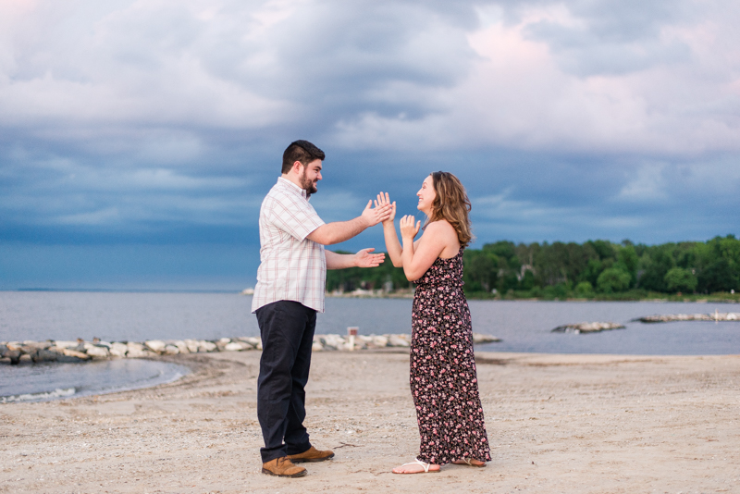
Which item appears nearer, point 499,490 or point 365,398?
point 499,490

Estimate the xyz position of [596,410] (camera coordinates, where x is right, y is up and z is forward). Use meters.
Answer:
(3.17, -2.29, 8.17)

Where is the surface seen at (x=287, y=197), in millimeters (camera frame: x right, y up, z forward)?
(-660, 394, 4648)

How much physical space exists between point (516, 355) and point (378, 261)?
19.7 m

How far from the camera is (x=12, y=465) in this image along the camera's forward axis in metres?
5.50

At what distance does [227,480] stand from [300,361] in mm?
1071

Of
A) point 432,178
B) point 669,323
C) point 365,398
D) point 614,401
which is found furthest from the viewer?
point 669,323

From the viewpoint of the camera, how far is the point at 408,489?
412cm

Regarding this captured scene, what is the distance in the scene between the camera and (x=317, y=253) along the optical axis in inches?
187

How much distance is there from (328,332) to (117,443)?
3514cm

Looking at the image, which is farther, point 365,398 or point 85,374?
point 85,374

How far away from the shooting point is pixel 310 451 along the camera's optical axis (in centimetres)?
509

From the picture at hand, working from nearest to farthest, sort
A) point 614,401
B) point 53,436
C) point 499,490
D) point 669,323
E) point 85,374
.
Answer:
point 499,490 < point 53,436 < point 614,401 < point 85,374 < point 669,323

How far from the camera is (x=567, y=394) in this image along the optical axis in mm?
10961

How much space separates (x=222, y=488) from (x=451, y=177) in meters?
2.95

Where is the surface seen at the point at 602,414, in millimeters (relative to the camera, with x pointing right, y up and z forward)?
(3049, -2200, 7645)

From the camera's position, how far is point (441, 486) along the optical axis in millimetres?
4180

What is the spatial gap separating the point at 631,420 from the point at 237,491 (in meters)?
4.99

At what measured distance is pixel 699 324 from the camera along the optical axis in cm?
5278

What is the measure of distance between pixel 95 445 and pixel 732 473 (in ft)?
20.3

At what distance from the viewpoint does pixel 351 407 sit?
985cm

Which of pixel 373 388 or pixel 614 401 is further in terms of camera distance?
pixel 373 388

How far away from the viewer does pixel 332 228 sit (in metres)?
4.47
